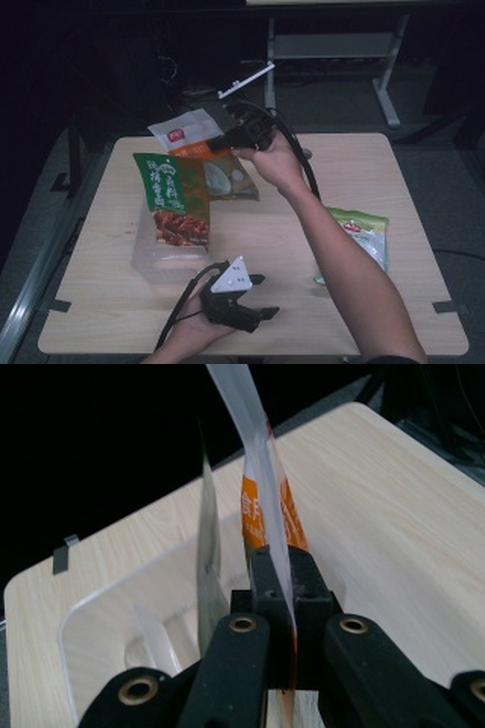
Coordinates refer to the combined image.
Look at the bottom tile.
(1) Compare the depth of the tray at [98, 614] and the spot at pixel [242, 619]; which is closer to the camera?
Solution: the spot at pixel [242, 619]
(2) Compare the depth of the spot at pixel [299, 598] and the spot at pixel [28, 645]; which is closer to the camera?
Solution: the spot at pixel [299, 598]
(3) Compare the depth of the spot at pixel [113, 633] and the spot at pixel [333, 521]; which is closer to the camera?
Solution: the spot at pixel [113, 633]
